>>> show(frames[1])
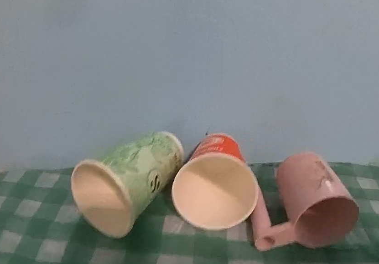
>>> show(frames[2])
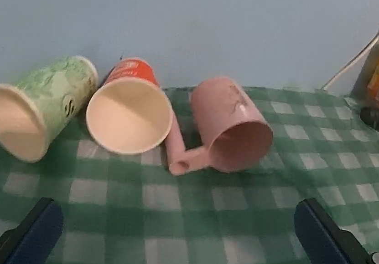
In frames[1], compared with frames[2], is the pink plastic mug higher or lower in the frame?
lower
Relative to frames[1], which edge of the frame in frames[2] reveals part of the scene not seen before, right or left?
right
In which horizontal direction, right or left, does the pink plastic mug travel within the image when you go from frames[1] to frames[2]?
left
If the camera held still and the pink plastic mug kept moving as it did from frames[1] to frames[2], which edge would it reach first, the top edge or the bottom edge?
the top edge
